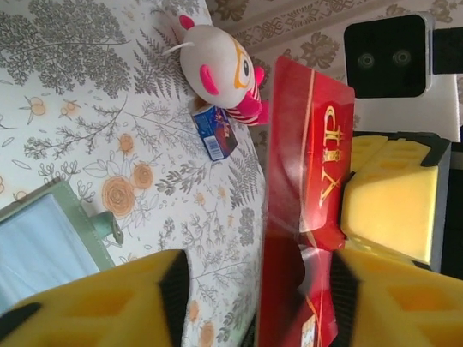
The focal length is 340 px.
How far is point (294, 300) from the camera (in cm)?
8.5
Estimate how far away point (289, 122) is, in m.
0.078
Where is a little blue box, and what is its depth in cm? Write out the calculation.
Location: (216, 131)
Opposite edges: (207, 108), (226, 158)
Apparent size = sqrt((226 - 207)^2 + (158 - 108)^2) = 53 px
Real size: about 7.5 cm
Distance from the camera = focal length * real size / apparent size = 340 * 7.5 / 53 = 48.1 cm
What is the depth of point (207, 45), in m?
0.415
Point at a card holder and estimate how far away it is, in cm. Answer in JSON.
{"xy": [27, 253], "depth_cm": 22.4}
